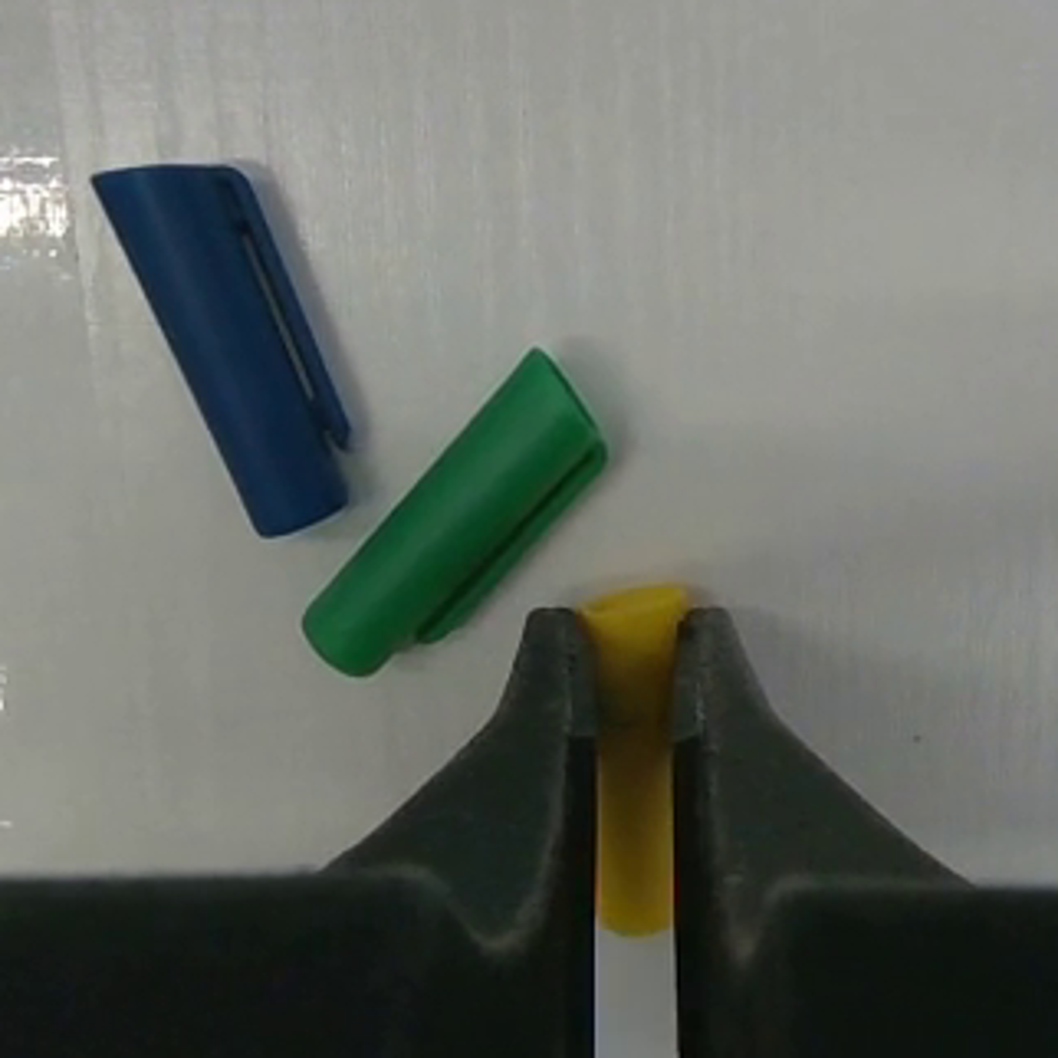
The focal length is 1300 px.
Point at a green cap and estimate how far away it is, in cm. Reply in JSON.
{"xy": [530, 451], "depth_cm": 13.6}
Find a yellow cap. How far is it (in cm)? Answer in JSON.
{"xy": [632, 622], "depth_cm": 13.8}
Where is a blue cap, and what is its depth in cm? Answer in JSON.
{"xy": [192, 228], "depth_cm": 13.0}
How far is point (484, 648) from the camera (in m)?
0.152
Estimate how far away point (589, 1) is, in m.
0.132
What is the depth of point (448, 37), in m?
0.133
